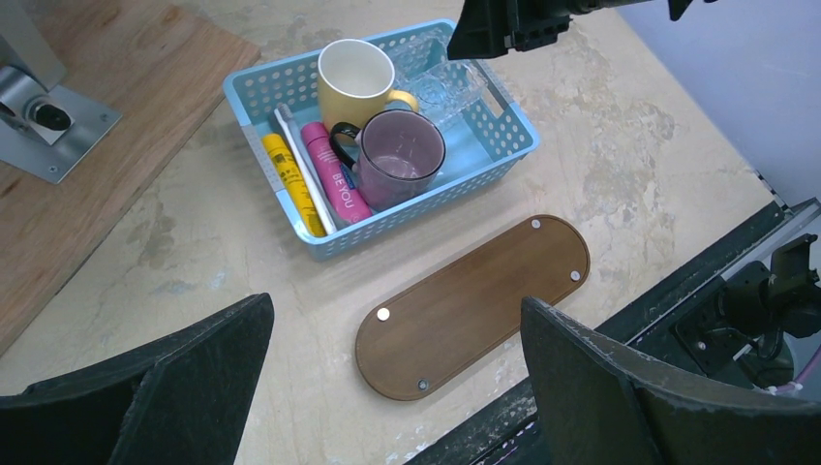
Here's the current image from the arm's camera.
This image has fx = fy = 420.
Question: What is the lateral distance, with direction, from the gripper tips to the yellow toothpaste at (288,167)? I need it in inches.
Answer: Roughly 5.2 in to the left.

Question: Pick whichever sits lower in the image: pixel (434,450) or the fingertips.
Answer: Pixel (434,450) is lower in the image.

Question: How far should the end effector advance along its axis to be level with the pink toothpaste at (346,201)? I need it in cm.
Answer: Approximately 26.1 cm.

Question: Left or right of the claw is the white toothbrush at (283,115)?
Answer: Left for the white toothbrush at (283,115).

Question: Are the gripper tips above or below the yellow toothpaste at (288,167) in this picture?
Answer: The gripper tips appear below the yellow toothpaste at (288,167) in the picture.

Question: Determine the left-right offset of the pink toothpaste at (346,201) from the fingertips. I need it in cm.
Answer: That's 7.1 cm to the left.

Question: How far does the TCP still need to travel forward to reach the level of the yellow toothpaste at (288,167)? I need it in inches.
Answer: 11.0 in along the approach axis.

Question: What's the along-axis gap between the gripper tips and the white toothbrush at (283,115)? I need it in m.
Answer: Roughly 0.344 m.

